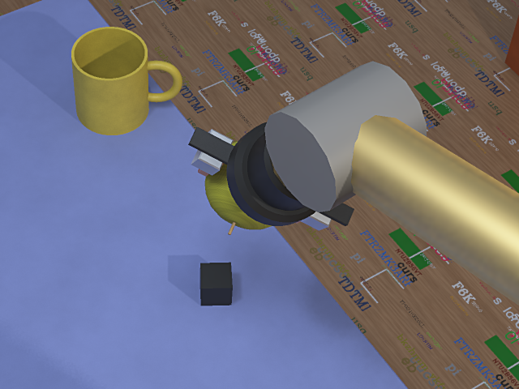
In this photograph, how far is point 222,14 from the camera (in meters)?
2.48

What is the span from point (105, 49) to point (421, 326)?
90.2 centimetres

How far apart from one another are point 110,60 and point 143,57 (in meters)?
0.06

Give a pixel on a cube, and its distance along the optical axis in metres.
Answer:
(216, 284), 1.189 metres

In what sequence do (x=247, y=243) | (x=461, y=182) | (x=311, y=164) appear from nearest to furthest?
1. (x=461, y=182)
2. (x=311, y=164)
3. (x=247, y=243)

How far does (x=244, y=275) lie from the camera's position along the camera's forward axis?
1.23 meters

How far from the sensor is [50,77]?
139.0cm

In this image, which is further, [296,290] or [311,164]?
[296,290]

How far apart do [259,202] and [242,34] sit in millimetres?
1609

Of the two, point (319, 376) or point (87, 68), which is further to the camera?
point (87, 68)

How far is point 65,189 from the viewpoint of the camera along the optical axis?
1.29 metres

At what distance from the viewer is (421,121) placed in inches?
30.03

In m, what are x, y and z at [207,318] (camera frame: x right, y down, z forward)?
(-0.051, 0.120, 1.200)

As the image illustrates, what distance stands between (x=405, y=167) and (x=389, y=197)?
2.0 cm

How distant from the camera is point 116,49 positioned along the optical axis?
134.5 centimetres

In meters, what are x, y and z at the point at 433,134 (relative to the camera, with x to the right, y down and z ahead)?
(0.325, -0.113, 2.309)

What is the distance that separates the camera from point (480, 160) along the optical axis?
2.27m

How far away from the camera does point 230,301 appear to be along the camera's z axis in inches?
47.44
